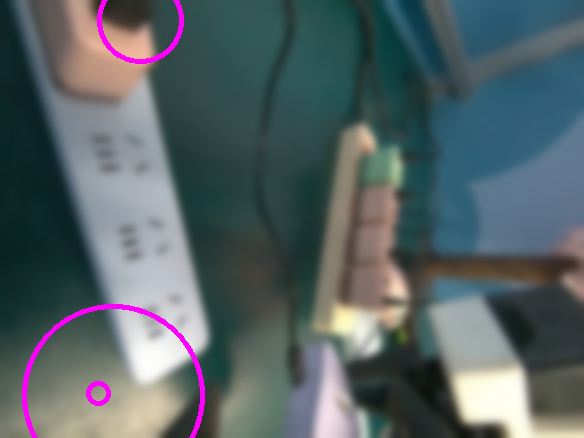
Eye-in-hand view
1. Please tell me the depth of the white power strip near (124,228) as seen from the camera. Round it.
13 cm
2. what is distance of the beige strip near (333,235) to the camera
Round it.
29 cm
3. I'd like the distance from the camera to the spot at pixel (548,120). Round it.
53 cm
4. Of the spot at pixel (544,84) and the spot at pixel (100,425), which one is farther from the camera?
the spot at pixel (544,84)
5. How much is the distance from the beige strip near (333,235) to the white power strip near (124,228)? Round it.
21 cm
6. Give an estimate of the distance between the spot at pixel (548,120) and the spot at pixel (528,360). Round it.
72 cm
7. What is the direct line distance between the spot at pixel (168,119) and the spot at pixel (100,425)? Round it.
17 cm
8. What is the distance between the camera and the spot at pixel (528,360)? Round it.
6 cm
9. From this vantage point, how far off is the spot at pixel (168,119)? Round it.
18 cm
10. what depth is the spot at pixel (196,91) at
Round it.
19 cm
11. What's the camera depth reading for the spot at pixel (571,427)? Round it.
6 cm
